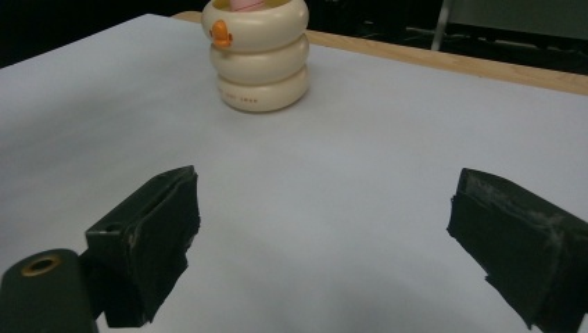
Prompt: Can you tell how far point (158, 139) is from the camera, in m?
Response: 0.30 m

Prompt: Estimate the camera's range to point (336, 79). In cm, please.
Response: 36 cm

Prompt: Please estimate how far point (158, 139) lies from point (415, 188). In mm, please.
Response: 239 mm

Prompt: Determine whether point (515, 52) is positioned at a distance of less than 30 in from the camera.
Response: no

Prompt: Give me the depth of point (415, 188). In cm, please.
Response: 23 cm

